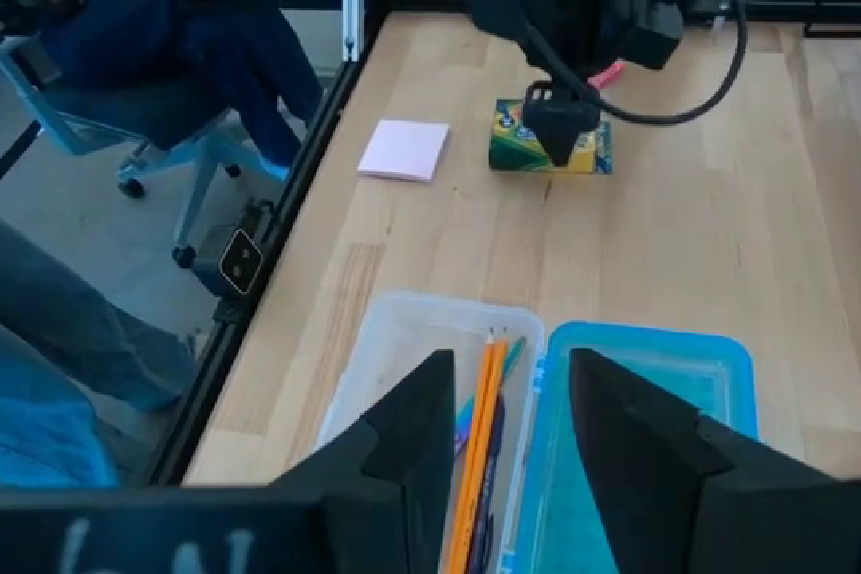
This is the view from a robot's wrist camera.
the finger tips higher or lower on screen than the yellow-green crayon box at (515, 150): lower
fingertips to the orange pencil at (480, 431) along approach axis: 20.0 centimetres
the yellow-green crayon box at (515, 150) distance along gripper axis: 40.5 centimetres
